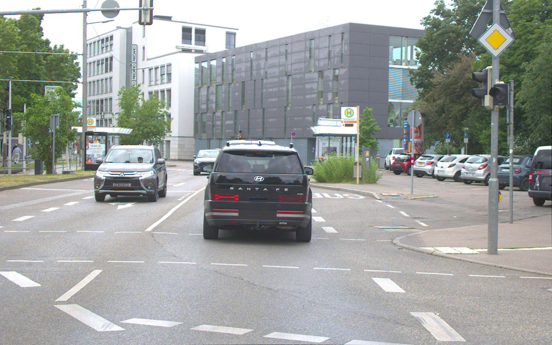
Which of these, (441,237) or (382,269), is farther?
(441,237)

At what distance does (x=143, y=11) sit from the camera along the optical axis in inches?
1228

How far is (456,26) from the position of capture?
6257cm

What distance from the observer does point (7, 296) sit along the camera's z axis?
1052 centimetres

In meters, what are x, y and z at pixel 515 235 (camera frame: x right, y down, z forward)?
(4.67, 1.29, 19.06)

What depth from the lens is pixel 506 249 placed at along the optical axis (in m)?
16.8

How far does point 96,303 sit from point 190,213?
14.2m

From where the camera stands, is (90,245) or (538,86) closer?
(90,245)

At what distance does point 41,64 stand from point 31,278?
6236 cm

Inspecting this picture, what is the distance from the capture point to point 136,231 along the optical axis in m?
18.9

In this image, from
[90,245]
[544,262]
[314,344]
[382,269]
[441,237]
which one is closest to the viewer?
[314,344]

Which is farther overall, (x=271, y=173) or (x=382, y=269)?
(x=271, y=173)

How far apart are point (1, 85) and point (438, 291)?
56333 millimetres

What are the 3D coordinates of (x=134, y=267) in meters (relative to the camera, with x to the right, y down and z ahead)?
(-1.85, 1.30, 13.04)

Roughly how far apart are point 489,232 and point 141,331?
1251 cm

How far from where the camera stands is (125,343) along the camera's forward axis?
806 centimetres

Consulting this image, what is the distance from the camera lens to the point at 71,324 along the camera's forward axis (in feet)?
28.7

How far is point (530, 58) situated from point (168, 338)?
4233 centimetres

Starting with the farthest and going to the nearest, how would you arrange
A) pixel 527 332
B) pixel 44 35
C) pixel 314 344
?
pixel 44 35
pixel 527 332
pixel 314 344

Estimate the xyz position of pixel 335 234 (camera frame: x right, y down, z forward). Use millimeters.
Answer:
(1224, 1287, 19543)

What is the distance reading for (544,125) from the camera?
46.8 m

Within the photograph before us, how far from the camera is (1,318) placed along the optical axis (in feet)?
30.0

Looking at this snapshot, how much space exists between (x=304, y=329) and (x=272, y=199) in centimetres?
720
